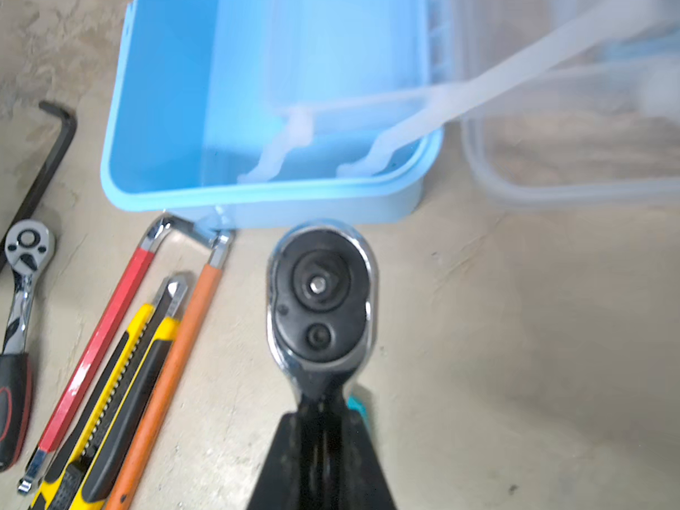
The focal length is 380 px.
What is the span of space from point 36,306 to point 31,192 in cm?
8.3

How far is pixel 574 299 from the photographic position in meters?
0.185

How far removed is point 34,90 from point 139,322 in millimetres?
235

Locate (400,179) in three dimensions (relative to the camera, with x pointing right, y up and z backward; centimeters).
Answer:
(2.2, 2.6, -14.0)

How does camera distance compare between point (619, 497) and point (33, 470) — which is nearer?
point (619, 497)

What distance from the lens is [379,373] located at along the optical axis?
19.9 cm

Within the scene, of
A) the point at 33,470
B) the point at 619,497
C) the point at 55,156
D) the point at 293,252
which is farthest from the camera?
the point at 55,156

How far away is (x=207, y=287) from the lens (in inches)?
8.69

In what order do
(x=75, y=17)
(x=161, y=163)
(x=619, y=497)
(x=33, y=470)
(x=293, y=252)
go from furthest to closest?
(x=75, y=17), (x=33, y=470), (x=161, y=163), (x=619, y=497), (x=293, y=252)

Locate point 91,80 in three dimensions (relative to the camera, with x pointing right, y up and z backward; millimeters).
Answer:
(-203, 133, -287)

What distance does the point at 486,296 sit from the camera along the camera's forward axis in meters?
0.193

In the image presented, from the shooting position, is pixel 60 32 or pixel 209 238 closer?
pixel 209 238

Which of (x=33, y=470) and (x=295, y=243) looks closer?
(x=295, y=243)

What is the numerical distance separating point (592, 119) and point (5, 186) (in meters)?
0.411

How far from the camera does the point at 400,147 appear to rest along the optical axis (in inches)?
5.46

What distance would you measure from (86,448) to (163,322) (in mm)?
79

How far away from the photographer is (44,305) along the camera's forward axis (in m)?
0.258

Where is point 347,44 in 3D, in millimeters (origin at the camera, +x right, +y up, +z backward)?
(4, 126, -233)

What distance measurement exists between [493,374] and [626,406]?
0.053 metres

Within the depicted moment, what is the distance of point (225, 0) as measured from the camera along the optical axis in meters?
0.263

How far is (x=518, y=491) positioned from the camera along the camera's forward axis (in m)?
0.178

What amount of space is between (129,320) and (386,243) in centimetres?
16.9

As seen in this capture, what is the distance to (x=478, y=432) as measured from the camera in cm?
18.5
